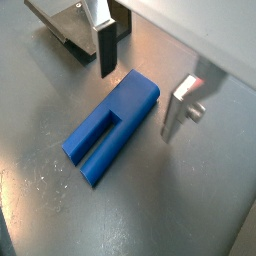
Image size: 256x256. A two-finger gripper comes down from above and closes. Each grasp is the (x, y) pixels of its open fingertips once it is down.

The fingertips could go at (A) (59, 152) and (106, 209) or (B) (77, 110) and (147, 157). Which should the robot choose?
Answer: B

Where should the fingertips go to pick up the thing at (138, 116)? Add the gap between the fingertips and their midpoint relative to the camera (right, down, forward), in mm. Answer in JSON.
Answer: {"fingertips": [[95, 105], [140, 145]], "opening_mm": 61, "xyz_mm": [-9, -4, 159]}

